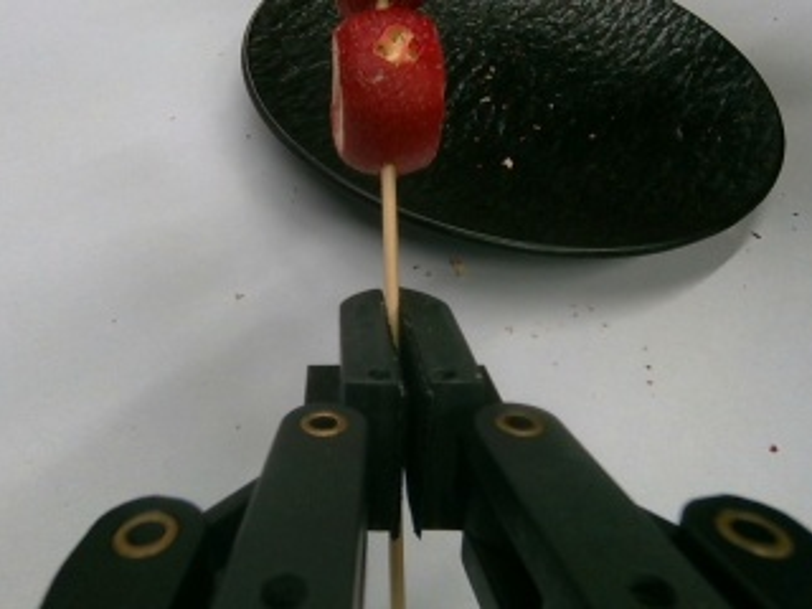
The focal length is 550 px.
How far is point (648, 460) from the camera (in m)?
0.15
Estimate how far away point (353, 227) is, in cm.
19.1
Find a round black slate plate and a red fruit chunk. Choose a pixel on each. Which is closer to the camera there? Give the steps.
Round black slate plate: pixel (610, 158), depth ≈ 20.5 cm
Red fruit chunk: pixel (386, 112), depth ≈ 9.7 cm
Depths: 9.7 < 20.5
Answer: red fruit chunk
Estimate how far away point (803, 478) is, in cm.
14.6
